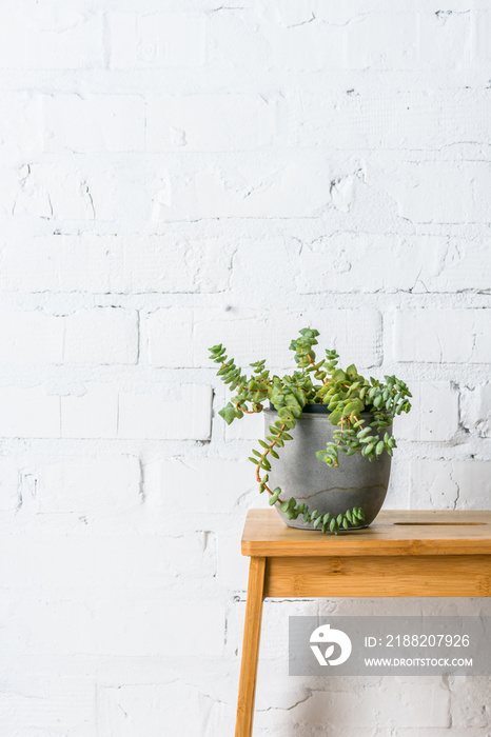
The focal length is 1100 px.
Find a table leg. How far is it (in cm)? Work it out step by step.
Pixel: (250, 648)
Edge pixels: (241, 736), (258, 559)
Apparent size = √((258 − 241)² + (736 − 559)²) = 178 px
Actual size ≈ 16.1 cm
Depth = focal length × actual size / apparent size = 1100 × 16.1 / 178 = 99.5 cm
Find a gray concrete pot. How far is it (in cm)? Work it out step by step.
Pixel: (320, 475)
Edge pixels: (264, 427), (380, 506)
Apparent size = √((380 − 264)² + (506 − 427)²) = 140 px
Actual size ≈ 13.0 cm
Depth = focal length × actual size / apparent size = 1100 × 13.0 / 140 = 102.1 cm
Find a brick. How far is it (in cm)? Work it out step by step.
Pixel: (360, 708)
Edge pixels: (257, 710), (449, 703)
Apparent size = √((449 − 257)² + (710 − 703)²) = 192 px
Actual size ≈ 20.6 cm
Depth = focal length × actual size / apparent size = 1100 × 20.6 / 192 = 118.0 cm
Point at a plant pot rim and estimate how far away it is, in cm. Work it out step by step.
Pixel: (316, 410)
Edge pixels: (264, 407), (372, 413)
Apparent size = √((372 − 264)² + (413 − 407)²) = 108 px
Actual size ≈ 10.0 cm
Depth = focal length × actual size / apparent size = 1100 × 10.0 / 108 = 101.9 cm
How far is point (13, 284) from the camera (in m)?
1.209
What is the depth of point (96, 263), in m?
1.205
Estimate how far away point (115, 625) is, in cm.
119.5
